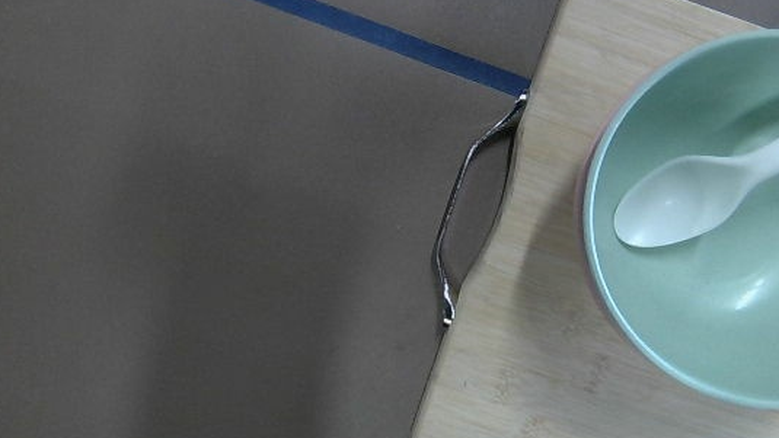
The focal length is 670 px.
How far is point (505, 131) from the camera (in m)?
0.319
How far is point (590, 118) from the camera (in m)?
0.308
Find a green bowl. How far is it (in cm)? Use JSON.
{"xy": [770, 310], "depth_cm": 28.3}
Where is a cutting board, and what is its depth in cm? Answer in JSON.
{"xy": [543, 403], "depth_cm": 31.5}
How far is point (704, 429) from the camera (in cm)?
31.8
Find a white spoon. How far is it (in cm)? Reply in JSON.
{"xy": [689, 194], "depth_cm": 27.6}
